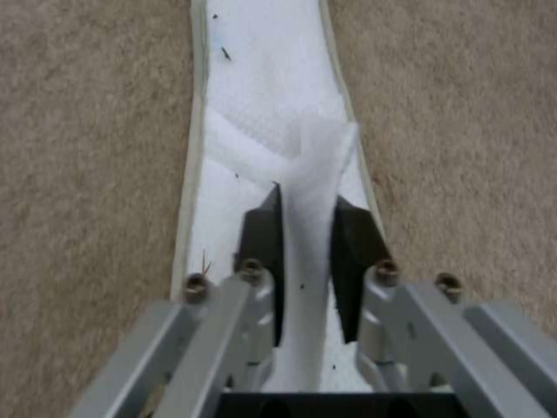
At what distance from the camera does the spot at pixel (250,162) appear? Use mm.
163 millimeters.

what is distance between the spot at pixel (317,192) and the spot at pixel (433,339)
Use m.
0.073 meters.

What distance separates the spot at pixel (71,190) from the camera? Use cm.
14.1 centimeters.

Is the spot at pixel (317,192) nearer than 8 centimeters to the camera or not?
No.

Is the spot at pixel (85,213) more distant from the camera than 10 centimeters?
Yes.

